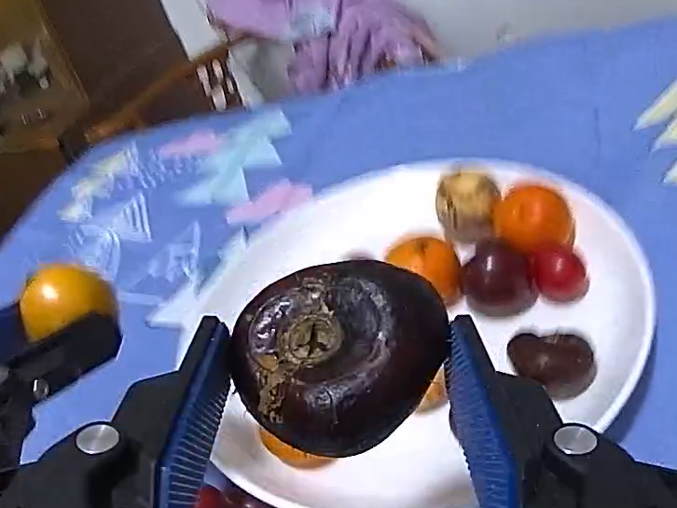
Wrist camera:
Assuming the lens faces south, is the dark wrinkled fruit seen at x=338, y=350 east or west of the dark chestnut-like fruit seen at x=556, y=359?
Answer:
east
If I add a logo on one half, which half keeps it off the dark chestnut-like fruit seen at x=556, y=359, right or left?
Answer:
left
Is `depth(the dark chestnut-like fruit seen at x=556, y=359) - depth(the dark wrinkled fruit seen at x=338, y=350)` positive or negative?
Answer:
positive
